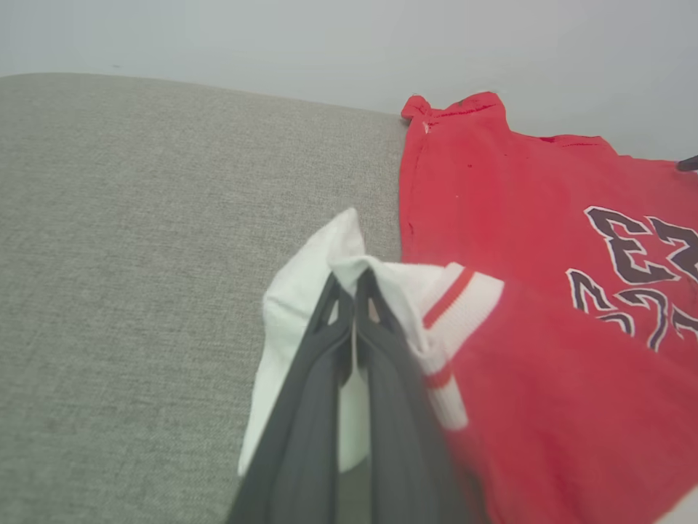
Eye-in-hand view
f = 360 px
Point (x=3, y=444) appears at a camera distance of 12 cm.
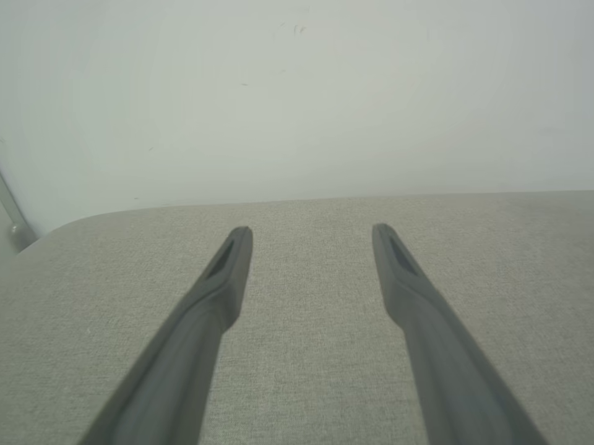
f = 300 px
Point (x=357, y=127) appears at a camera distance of 61 cm.
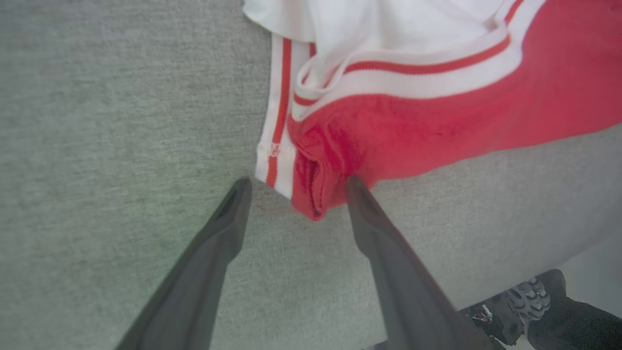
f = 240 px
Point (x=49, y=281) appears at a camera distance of 9 cm.
